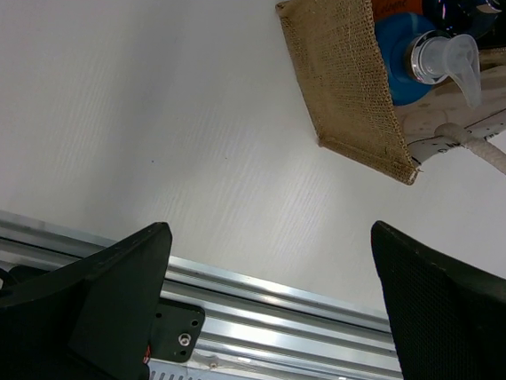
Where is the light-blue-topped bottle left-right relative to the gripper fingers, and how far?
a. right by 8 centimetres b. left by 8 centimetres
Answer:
a. right by 8 centimetres
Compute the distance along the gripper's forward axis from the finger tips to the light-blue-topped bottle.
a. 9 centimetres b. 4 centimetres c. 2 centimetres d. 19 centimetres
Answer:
a. 9 centimetres
